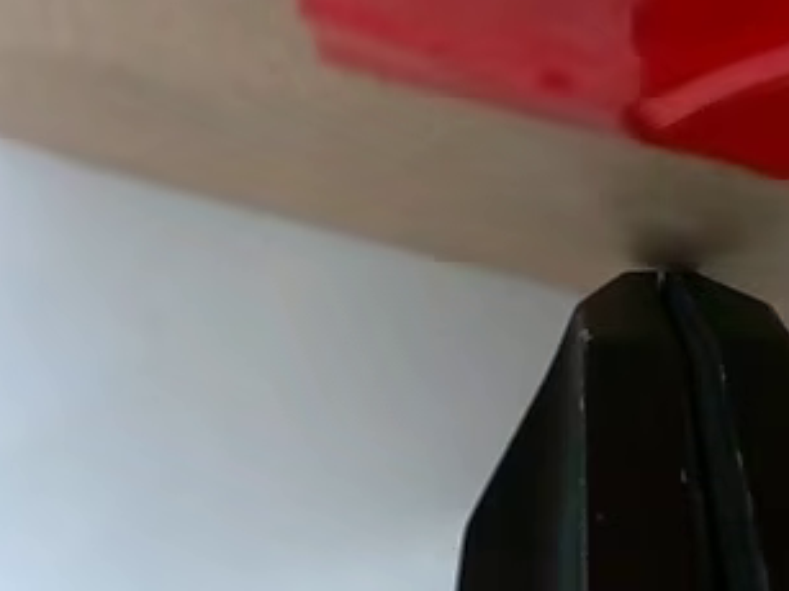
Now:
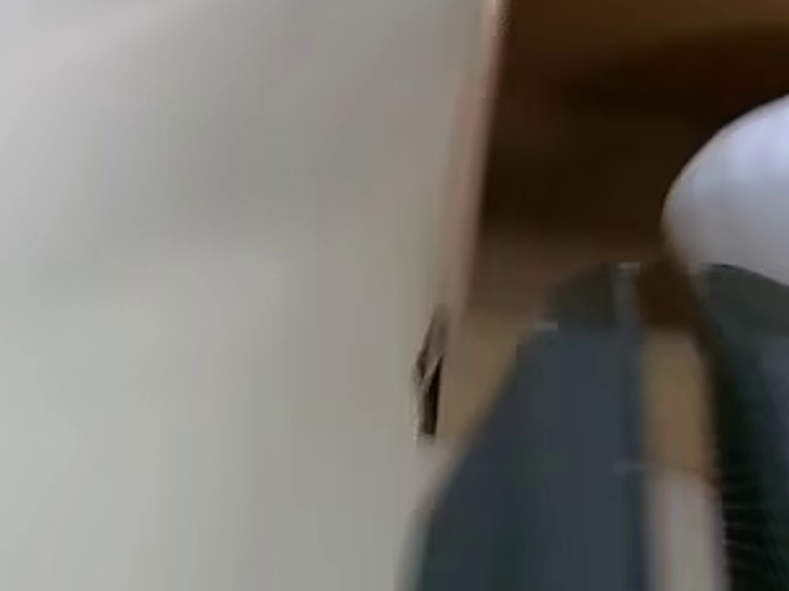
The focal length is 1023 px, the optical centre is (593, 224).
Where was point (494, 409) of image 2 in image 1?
on the gripper
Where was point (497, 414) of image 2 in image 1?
on the gripper
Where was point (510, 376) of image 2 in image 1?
on the gripper
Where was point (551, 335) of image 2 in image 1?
on the gripper
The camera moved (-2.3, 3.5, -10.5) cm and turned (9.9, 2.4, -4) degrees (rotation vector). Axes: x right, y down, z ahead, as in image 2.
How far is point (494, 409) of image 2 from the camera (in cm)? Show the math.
Same point in image 1: it moves with the camera, so can't triangulate
Estimated depth: about 7.1 cm
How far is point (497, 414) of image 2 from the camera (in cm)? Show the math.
Same point in image 1: it moves with the camera, so can't triangulate
Estimated depth: about 7.1 cm
